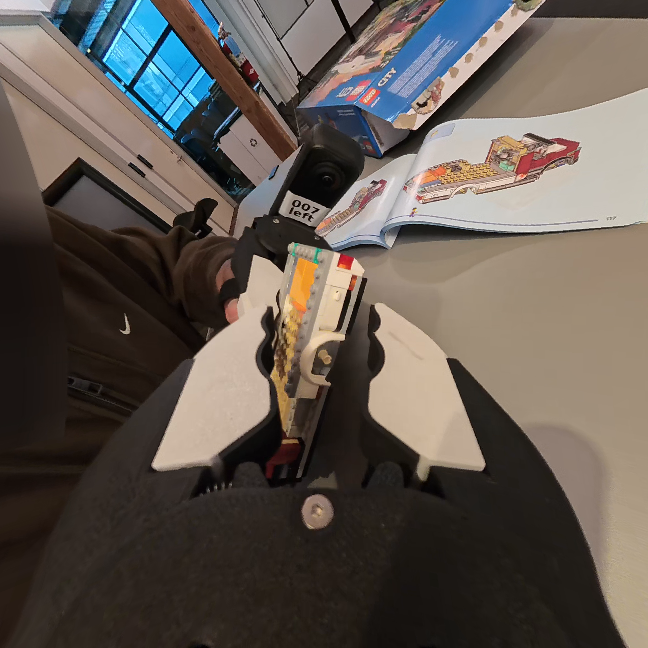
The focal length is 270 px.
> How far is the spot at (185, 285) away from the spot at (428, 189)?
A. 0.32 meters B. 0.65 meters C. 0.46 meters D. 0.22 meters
A
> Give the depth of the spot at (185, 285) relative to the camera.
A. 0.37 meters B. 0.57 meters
A
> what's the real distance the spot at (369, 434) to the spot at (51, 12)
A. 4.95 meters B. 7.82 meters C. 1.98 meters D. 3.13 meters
A
